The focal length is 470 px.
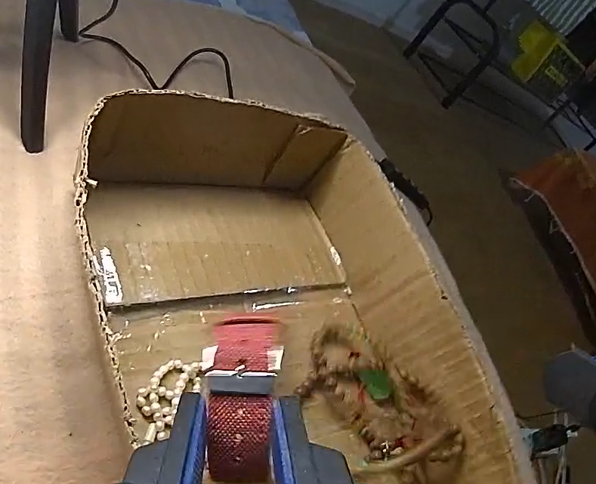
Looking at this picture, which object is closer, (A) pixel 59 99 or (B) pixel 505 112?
(A) pixel 59 99

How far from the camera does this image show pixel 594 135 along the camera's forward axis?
2.500m

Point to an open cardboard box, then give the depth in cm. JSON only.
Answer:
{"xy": [387, 208], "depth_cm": 27.2}

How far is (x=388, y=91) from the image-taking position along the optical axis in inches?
58.94

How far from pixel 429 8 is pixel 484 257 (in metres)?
1.343

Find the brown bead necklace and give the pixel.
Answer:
(380, 410)

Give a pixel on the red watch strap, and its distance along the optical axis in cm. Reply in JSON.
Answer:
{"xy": [241, 410], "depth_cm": 11.8}

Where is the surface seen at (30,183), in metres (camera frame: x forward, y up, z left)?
(0.226, 0.036, 0.146)

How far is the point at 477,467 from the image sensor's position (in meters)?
0.211

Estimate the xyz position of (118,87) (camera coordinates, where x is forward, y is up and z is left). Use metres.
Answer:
(0.312, 0.117, 0.128)

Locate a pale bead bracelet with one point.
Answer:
[168, 389]

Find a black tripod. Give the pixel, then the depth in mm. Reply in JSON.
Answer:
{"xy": [36, 4], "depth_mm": 201}

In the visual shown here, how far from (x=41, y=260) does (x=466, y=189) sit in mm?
1341

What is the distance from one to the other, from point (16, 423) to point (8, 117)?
0.191 m

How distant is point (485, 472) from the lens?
0.206 m

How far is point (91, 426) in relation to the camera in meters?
0.171

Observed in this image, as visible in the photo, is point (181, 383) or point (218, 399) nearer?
point (218, 399)

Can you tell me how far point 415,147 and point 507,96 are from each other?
148.6cm

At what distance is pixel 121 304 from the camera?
0.690ft

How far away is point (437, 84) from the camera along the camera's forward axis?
1.839 metres

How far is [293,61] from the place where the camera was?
18.92 inches
